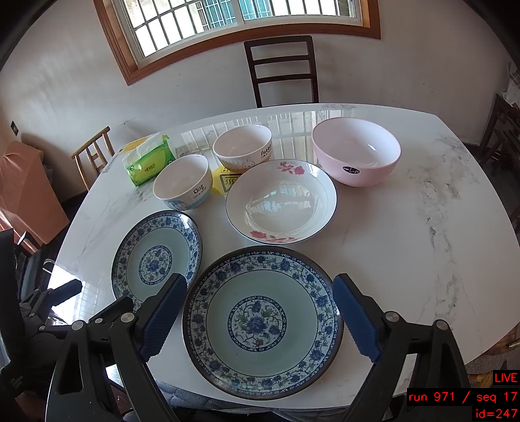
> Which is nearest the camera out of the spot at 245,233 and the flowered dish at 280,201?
The spot at 245,233
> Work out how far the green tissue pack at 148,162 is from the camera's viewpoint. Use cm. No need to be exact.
42 cm
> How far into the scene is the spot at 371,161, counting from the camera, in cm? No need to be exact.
31 cm
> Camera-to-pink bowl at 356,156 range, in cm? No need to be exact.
33 cm
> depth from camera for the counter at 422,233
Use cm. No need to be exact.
24 cm
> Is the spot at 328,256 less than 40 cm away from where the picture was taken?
Yes
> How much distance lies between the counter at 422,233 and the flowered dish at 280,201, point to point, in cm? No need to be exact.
25 cm
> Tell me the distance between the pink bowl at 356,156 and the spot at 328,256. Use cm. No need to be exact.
20 cm
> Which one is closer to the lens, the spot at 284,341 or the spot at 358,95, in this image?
The spot at 284,341
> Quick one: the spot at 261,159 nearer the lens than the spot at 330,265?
No
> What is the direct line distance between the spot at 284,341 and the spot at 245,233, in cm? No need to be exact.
15 cm
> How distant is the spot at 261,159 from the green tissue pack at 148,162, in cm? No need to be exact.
29 cm
